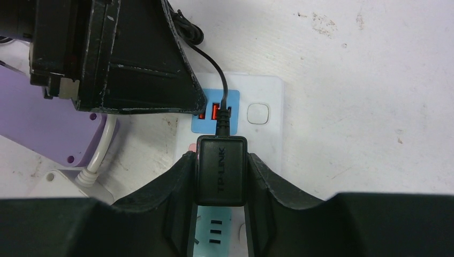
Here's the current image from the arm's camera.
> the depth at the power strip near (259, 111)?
16.7 cm.
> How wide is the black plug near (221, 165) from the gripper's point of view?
2.5 cm.
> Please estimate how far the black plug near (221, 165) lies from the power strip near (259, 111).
6.4 cm.
